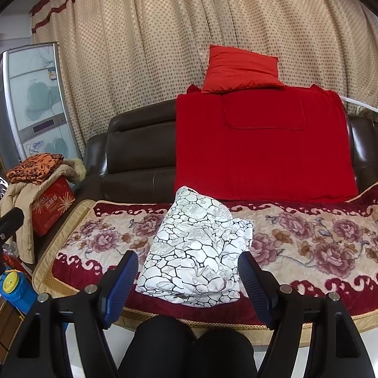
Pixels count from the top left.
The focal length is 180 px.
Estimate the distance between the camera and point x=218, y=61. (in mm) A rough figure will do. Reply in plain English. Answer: Somewhere near 786 millimetres.
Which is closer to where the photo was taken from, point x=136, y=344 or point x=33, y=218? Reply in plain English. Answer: Point x=136, y=344 is closest.
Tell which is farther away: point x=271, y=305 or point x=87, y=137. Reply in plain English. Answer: That's point x=87, y=137.
